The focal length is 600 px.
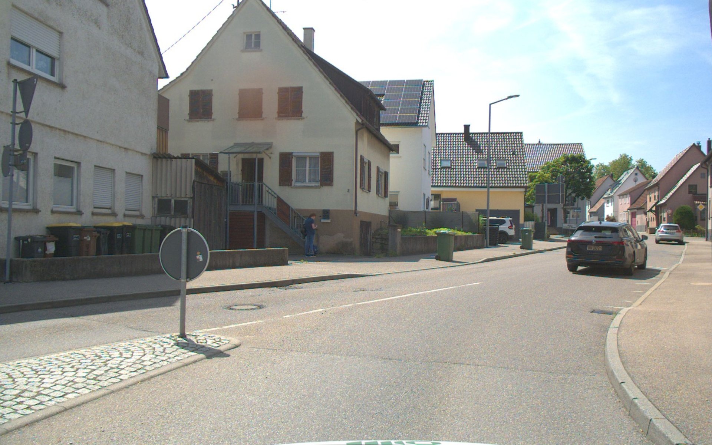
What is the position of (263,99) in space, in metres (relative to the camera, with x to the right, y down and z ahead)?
(-4.14, -4.78, 25.20)

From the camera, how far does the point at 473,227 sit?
107ft

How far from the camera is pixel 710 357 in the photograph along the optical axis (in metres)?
6.30

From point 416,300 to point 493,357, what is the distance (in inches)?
170

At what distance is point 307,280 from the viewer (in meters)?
14.5

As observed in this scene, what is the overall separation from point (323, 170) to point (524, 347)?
18067mm

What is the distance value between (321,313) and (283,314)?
24.1 inches

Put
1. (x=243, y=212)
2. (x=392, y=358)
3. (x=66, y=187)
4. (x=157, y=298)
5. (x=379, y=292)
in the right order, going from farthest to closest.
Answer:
(x=243, y=212) > (x=66, y=187) > (x=379, y=292) > (x=157, y=298) > (x=392, y=358)

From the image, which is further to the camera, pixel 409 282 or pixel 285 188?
pixel 285 188

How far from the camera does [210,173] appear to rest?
22258mm

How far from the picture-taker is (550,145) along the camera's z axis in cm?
7040

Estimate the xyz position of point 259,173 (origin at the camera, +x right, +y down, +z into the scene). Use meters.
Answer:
(-4.34, -1.83, 25.36)

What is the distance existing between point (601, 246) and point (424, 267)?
214 inches

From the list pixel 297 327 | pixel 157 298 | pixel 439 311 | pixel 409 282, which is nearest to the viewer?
pixel 297 327

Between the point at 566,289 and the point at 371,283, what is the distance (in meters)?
4.34

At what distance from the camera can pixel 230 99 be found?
25.5 metres

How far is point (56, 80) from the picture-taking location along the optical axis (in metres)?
14.9

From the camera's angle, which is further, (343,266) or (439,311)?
(343,266)

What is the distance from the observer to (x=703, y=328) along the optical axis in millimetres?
7871

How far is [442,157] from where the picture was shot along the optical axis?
1966 inches

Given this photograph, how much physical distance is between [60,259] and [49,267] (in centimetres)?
27

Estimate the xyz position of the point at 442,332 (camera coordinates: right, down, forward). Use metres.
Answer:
(1.08, 1.44, 7.98)

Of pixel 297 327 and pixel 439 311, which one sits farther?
pixel 439 311
